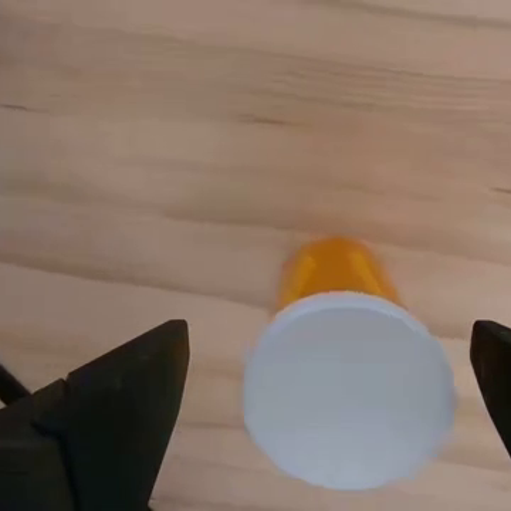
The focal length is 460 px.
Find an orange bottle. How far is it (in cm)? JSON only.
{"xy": [348, 383], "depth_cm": 9.3}
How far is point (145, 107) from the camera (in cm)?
14.6
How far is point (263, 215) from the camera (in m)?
0.153
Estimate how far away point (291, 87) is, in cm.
14.1
